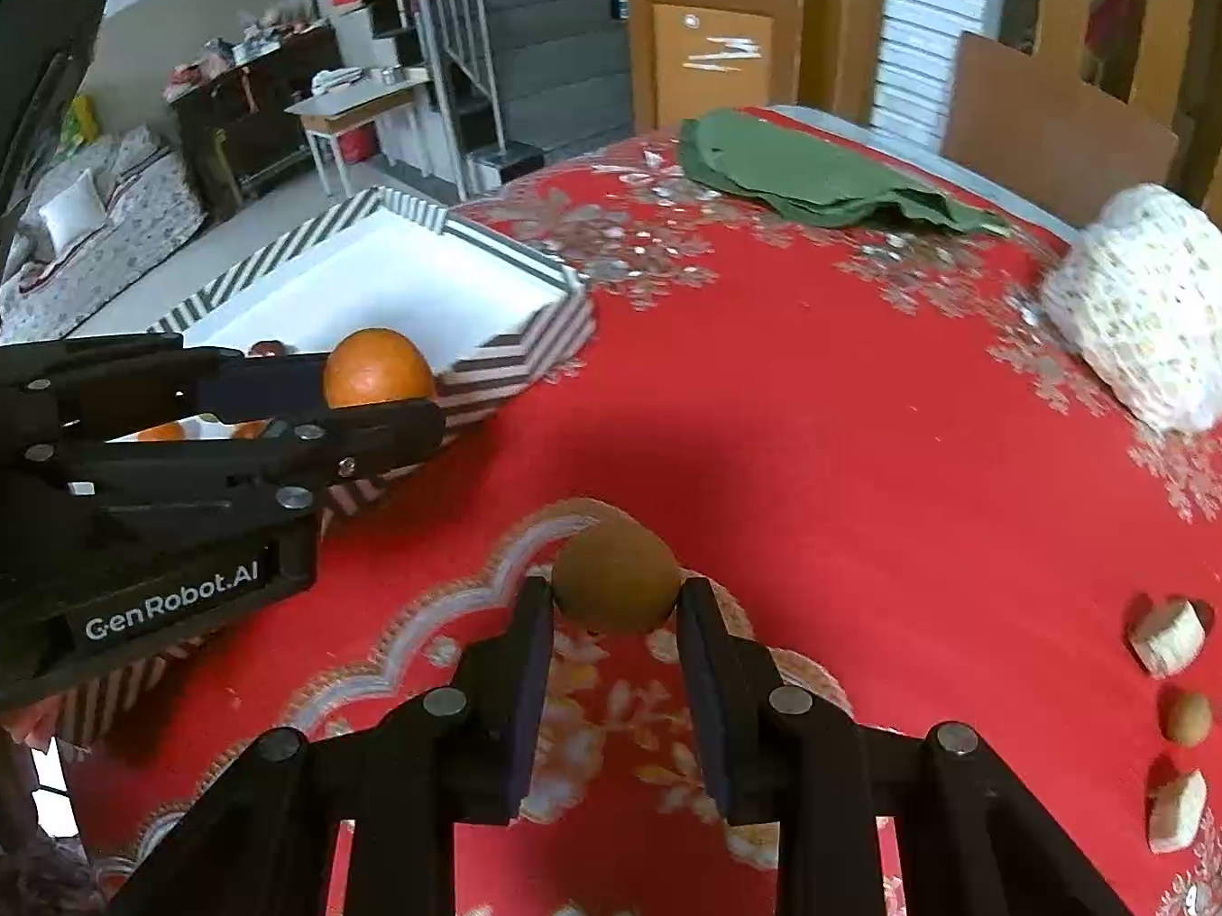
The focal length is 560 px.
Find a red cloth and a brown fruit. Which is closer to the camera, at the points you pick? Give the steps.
Red cloth: at (848, 426), depth ≈ 22.9 cm
Brown fruit: at (617, 577), depth ≈ 11.1 cm
Compare the depths: 11.1 < 22.9
Closer: brown fruit
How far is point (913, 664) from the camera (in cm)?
16.2
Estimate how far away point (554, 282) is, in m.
0.263
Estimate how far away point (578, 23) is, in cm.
221.3
